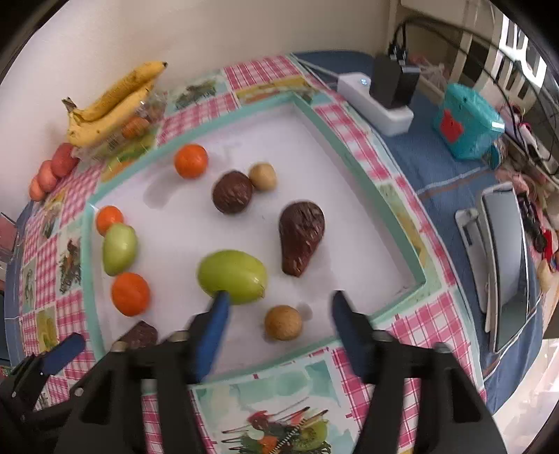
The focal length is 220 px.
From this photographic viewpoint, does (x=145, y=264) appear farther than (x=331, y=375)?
Yes

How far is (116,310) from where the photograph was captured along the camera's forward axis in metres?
0.17

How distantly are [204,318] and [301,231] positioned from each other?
0.285ft

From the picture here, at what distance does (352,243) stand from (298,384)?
0.398 ft

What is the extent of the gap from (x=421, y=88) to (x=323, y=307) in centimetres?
43.0

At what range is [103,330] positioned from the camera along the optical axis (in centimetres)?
15.2

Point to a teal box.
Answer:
(468, 122)

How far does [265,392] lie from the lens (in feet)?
0.45

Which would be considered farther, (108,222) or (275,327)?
(108,222)

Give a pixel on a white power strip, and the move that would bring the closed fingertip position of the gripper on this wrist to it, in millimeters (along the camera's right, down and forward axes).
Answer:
(370, 101), offset (111, -205, 75)

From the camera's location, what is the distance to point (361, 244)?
0.548 ft

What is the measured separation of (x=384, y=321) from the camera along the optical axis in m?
0.15

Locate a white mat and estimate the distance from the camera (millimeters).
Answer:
(182,227), 188 millimeters

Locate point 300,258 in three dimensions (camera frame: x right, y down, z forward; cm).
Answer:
(1.5, 1.3, 14.9)

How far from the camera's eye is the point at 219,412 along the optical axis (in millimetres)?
131

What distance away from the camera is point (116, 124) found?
0.22 meters

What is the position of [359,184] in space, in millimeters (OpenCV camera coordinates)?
(69, -47, 170)

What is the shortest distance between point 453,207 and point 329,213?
147mm

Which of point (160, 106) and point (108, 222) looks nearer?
point (108, 222)

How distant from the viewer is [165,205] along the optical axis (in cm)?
19.9
